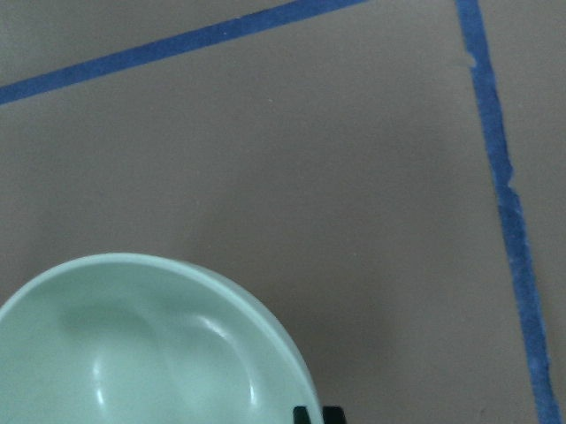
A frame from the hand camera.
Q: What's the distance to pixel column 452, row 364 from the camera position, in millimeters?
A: 192
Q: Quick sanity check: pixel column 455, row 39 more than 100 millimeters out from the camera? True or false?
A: True.
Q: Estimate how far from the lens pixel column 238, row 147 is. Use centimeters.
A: 20.6
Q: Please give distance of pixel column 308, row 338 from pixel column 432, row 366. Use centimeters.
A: 6.0
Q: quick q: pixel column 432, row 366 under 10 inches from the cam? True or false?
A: True.
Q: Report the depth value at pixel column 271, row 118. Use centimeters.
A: 20.3
